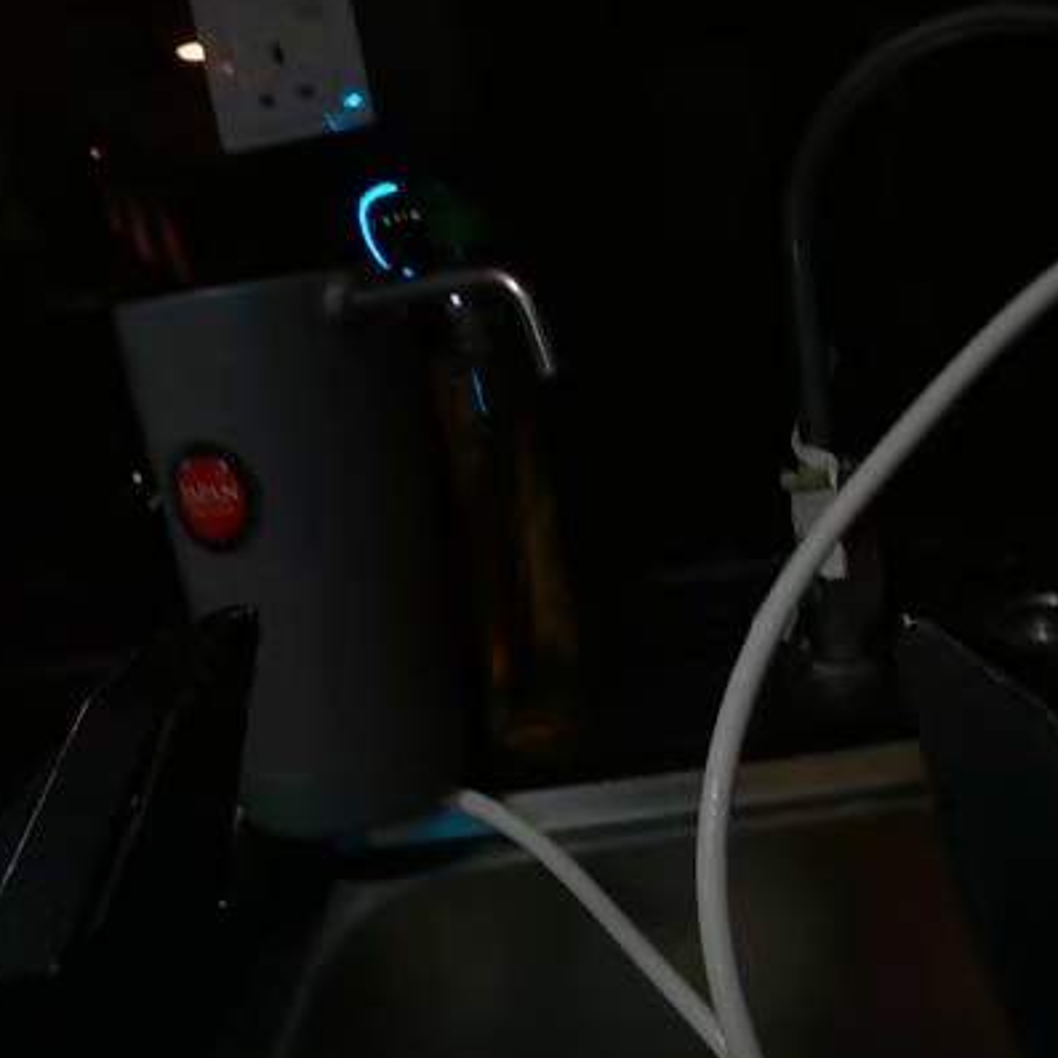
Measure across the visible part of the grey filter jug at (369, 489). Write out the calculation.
Physical span: about 23.6 cm
Edges: (317, 276), (445, 791)
Apparent span = sqrt((445 - 317)^2 + (791 - 276)^2) = 531 px
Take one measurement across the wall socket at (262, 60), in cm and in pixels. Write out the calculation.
Physical span: about 8.0 cm
Edges: (205, 72), (359, 40)
Apparent span = sqrt((359 - 205)^2 + (72 - 40)^2) = 157 px
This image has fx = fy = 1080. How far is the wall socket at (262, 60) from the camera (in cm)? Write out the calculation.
Depth = focal length * physical span / apparent span = 1080 * 8.0 / 157 = 55.0 cm
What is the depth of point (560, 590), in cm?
52.6
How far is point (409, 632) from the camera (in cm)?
47.1
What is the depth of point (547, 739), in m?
0.529
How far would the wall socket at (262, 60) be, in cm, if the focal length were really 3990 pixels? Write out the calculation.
Depth = focal length * physical span / apparent span = 3990 * 8.0 / 157 = 203.3 cm
